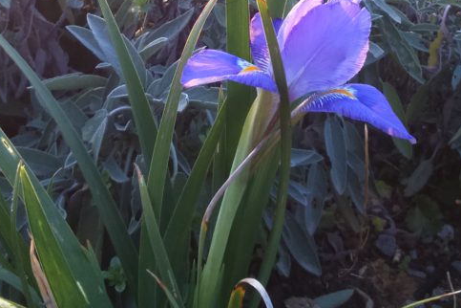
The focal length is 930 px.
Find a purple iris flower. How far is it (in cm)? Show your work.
Position in the image: (308, 60)
Edges: (191, 56), (383, 96)
Span in pixels = √((383 − 191)² + (96 − 56)²) = 196 px
True span ≈ 7.1 cm
Distance from the camera = focal length × true span / span in pixels = 930 × 7.1 / 196 = 33.7 cm
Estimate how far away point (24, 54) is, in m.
0.595
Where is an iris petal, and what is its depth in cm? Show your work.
Position in the image: (360, 108)
Edges: (313, 97), (413, 138)
Span in pixels = √((413 − 313)² + (138 − 97)²) = 108 px
True span ≈ 3.9 cm
Distance from the camera = focal length × true span / span in pixels = 930 × 3.9 / 108 = 33.6 cm
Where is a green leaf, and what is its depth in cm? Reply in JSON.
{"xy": [111, 22], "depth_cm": 41.4}
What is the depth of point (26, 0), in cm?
60.8
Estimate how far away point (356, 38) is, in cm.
33.9
